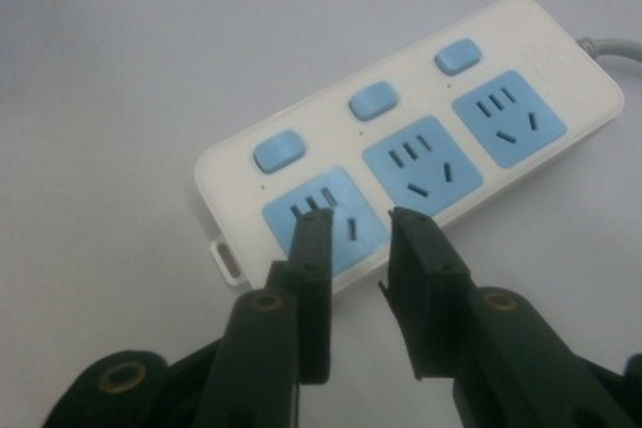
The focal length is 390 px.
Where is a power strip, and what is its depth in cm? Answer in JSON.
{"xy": [414, 168], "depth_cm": 14.5}
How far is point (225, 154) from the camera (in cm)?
14.5
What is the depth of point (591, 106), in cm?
15.6
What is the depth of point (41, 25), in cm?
19.4
